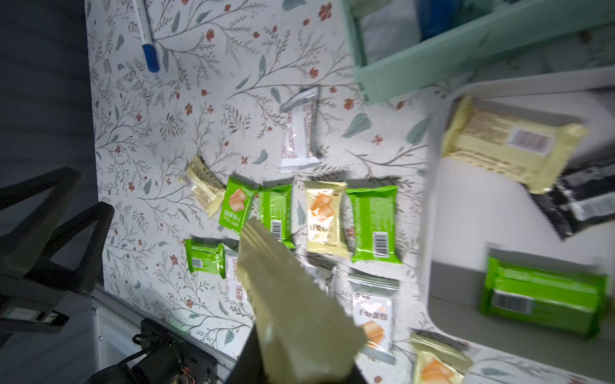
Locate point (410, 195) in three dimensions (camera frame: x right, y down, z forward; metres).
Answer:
(0.120, 0.008, 0.229)

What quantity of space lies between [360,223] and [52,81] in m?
0.61

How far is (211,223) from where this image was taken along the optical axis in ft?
1.15

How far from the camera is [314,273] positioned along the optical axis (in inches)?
10.30

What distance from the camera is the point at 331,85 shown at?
0.25 meters

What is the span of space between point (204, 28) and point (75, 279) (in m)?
0.33

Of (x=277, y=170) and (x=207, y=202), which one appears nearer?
(x=277, y=170)

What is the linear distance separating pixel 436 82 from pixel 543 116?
0.09 m

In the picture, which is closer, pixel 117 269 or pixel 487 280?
pixel 487 280

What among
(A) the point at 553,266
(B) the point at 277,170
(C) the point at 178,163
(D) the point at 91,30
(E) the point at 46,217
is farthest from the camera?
(D) the point at 91,30

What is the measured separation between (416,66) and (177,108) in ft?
1.16

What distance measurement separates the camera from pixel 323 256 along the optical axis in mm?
274

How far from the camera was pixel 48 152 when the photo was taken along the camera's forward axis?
0.42 m

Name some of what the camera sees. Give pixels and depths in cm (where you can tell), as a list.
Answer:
- green packet (542,299): 17.6 cm
- yellow packet (509,142): 17.5 cm
- black packet (579,202)
- held packet (292,299)

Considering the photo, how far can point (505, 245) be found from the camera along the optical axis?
7.68 inches

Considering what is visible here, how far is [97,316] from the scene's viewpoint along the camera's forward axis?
21.16 inches

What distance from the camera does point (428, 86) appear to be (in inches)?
8.35

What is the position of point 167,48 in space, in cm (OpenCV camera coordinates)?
(-21.6, -21.6, 35.6)
